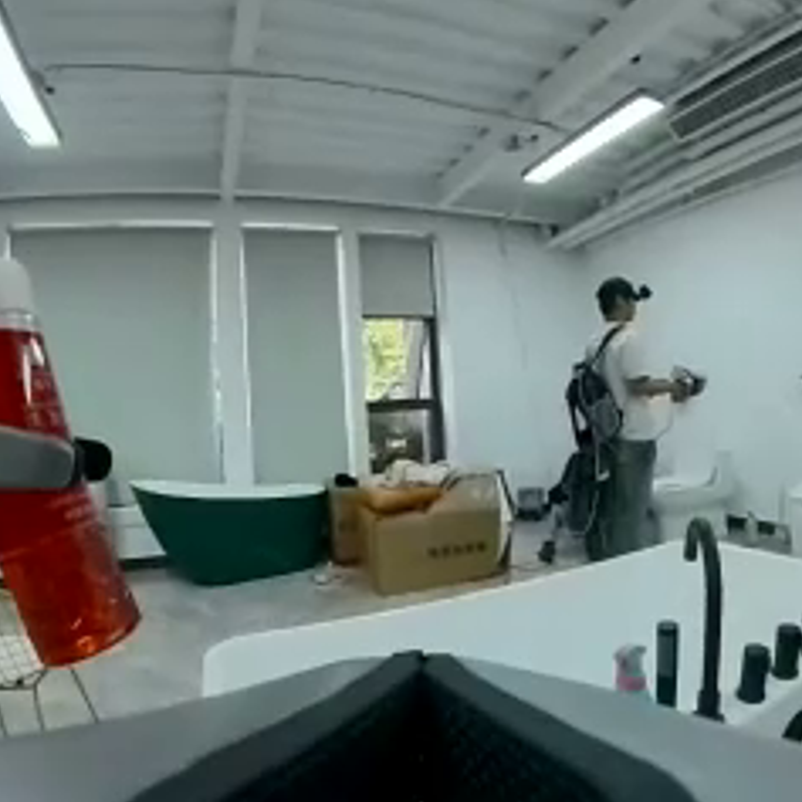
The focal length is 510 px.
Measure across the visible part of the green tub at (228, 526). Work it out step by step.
Actual span ≈ 104.6 cm
Edge pixels: (153, 532), (326, 532)
Apparent span = 326 − 153 = 173 px
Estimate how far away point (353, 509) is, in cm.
305.8
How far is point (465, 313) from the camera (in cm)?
409.6
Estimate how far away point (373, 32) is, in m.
2.014
